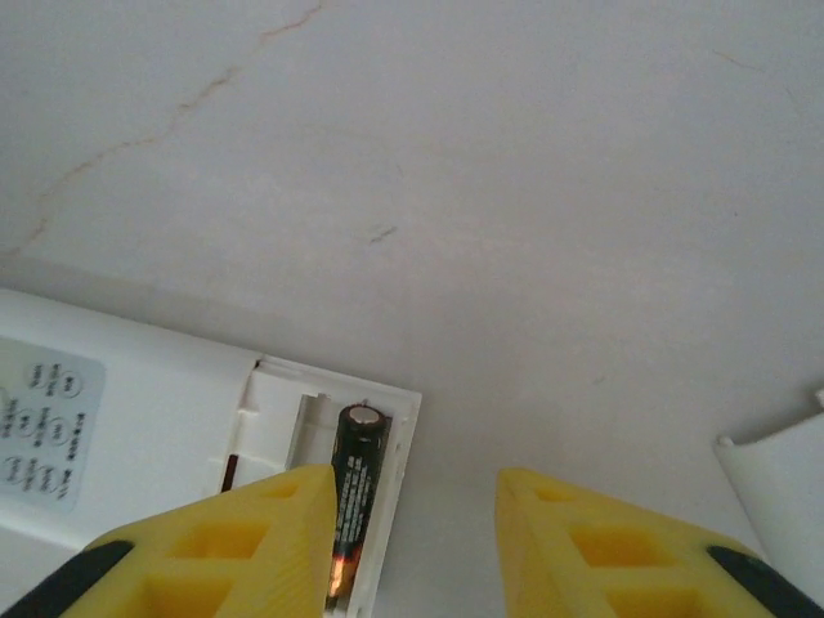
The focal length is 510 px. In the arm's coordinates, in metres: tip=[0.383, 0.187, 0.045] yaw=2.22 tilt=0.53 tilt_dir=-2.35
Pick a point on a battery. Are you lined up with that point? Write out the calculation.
Battery: at (362, 425)
Going straight down, the gripper lands at: (425, 454)
Offset right in the image: about -0.013 m
Offset up in the image: about 0.010 m
Image right, in the arm's axes = (cos(yaw), sin(yaw)) = (cos(2.22), sin(2.22)) = (-0.605, 0.797)
Image up, in the arm's axes = (-sin(yaw), cos(yaw)) = (-0.797, -0.605)
Move = offset right * image right + offset up * image up = -0.013 * (-0.605, 0.797) + 0.010 * (-0.797, -0.605) = (0.000, -0.016) m
Goal = tip + move = (0.383, 0.187) + (0.000, -0.016) = (0.383, 0.171) m
Distance to move = sqrt(0.000^2 + (-0.016)^2) = 0.016 m
Lined up (within 0.02 m)? 0.016 < 0.02, so yes
